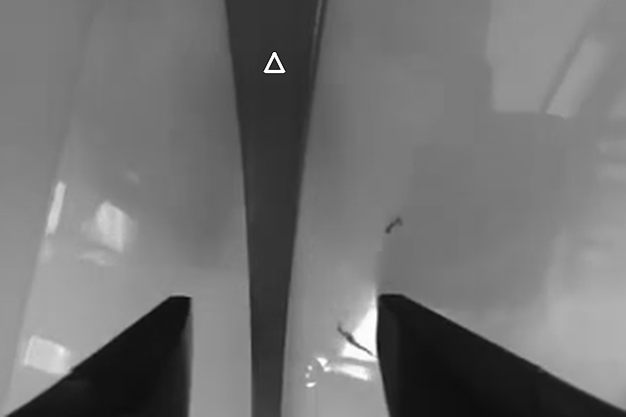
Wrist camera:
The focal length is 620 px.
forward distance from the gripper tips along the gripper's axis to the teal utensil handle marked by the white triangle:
9 mm
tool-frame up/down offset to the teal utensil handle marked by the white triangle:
up 45 mm
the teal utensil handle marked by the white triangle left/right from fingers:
left 3 mm
